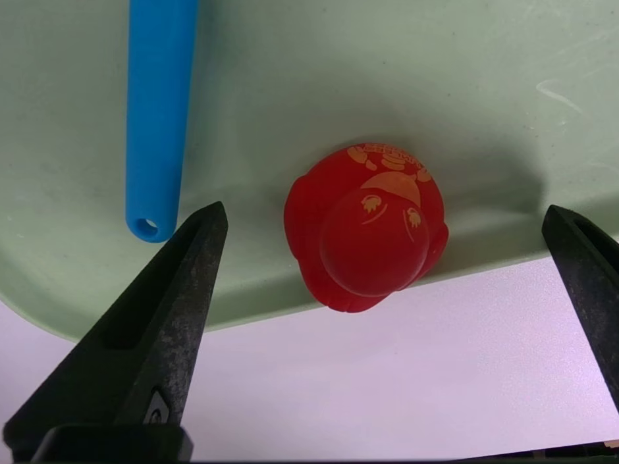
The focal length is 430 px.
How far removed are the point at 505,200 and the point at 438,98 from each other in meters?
0.040

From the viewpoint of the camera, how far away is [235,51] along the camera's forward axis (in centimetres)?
11.2

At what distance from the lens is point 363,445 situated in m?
0.218

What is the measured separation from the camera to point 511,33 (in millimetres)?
101

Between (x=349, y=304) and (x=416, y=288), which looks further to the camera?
(x=416, y=288)

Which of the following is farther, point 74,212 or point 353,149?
point 74,212

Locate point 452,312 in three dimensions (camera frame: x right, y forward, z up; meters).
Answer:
(0.055, 0.157, -0.031)

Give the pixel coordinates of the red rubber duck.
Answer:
(365,226)

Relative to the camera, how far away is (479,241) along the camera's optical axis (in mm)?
133

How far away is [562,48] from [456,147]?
0.036 metres

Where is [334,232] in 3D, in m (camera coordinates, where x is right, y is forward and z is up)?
(0.006, 0.101, 0.000)

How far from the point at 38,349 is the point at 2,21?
14.1 centimetres

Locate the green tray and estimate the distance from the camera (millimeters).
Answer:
(521, 94), 109 millimeters

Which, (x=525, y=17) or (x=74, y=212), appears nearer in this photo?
(x=525, y=17)

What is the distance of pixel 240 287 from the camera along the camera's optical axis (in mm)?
161

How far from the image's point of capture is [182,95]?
0.348 feet

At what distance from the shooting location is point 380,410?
7.82 inches

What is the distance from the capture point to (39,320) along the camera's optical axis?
0.556 feet
